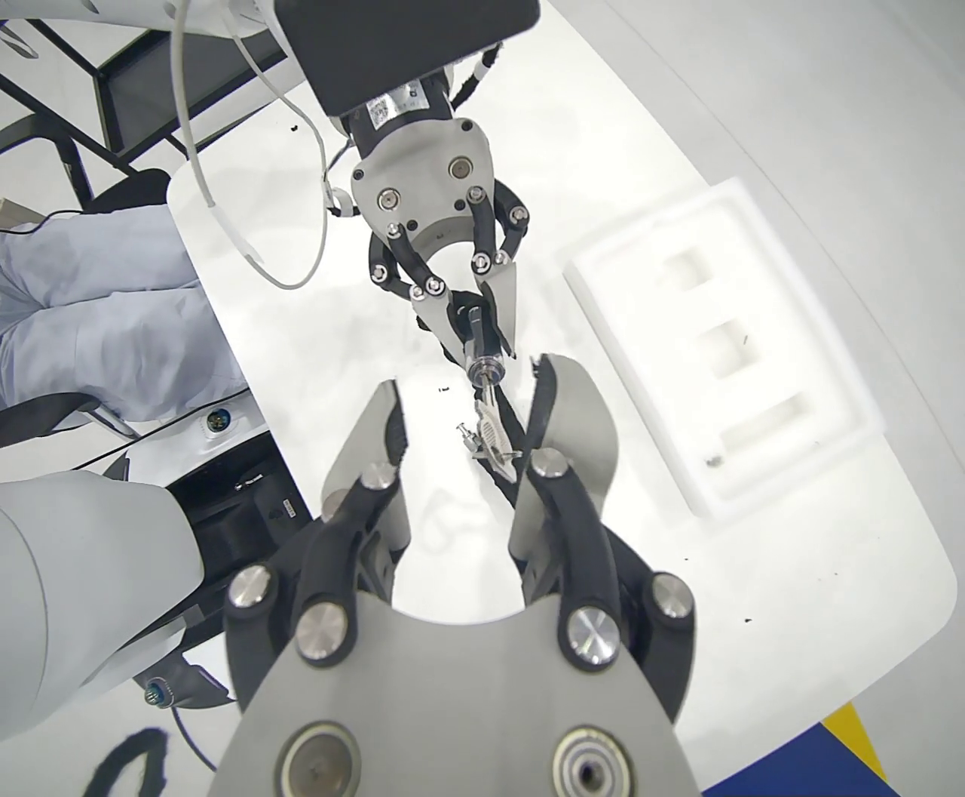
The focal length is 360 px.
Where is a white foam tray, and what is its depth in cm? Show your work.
Position in the image: (749, 391)
Endpoints: (652, 214), (798, 484)
Apparent size = sqrt((798 - 652)^2 + (484 - 214)^2) = 307 px
Real size: about 31.3 cm
Distance = focal length * real size / apparent size = 360 * 31.3 / 307 = 36.7 cm
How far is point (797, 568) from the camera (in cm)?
35.6
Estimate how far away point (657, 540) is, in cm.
37.6
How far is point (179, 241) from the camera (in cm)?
56.5
